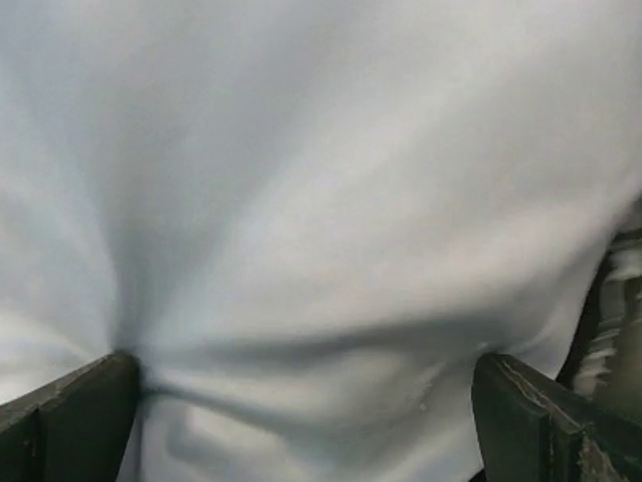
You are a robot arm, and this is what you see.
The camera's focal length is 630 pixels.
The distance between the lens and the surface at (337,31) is 14.9 centimetres.
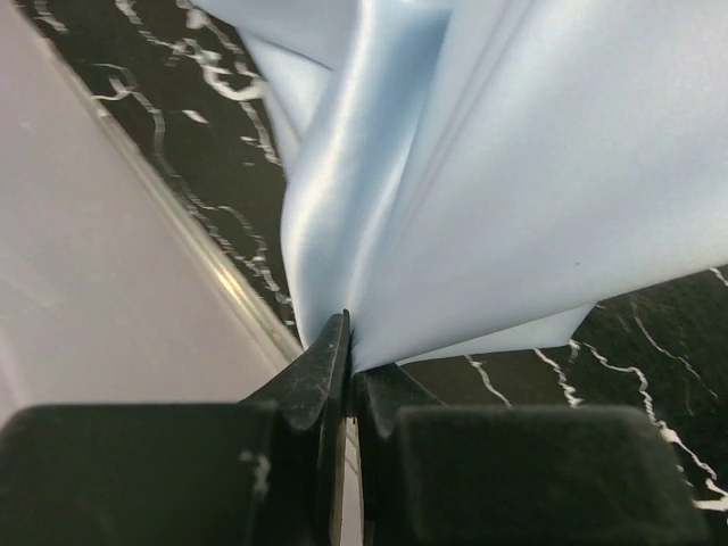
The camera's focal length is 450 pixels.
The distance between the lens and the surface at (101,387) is 17.8 centimetres.
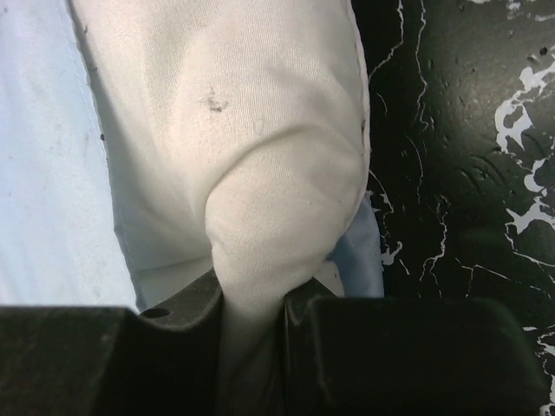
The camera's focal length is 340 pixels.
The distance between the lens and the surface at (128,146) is 15.4 centimetres.
